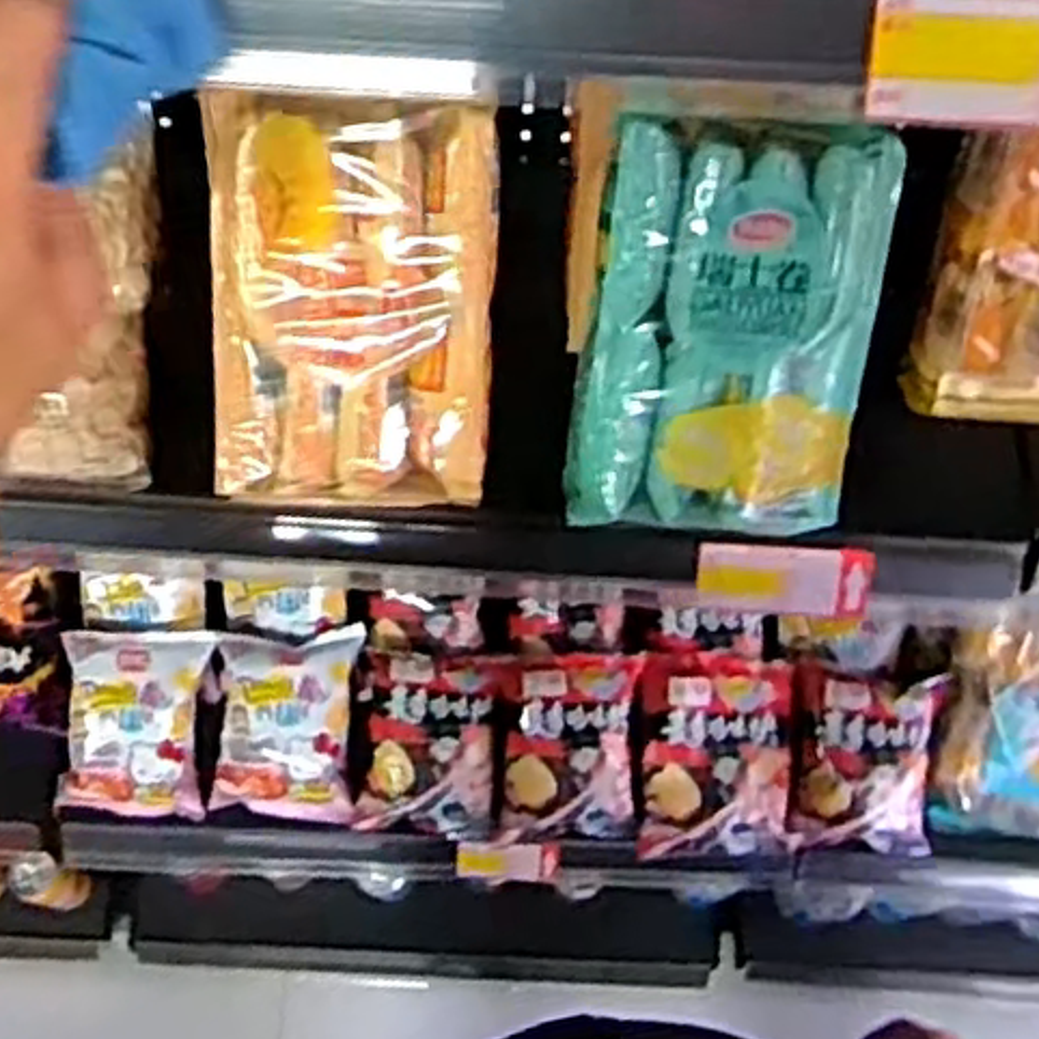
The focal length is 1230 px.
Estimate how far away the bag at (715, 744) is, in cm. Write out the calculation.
Edge pixels: (715, 655), (715, 858)
Real size ≈ 19.1 cm
Size in pixels = 858 − 655 = 203 px
Depth = focal length × real size / size in pixels = 1230 × 19.1 / 203 = 115.7 cm
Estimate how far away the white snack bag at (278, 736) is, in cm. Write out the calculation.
Edge pixels: (343, 625), (343, 824)
Real size ≈ 18.4 cm
Size in pixels = 824 − 625 = 199 px
Depth = focal length × real size / size in pixels = 1230 × 18.4 / 199 = 113.7 cm
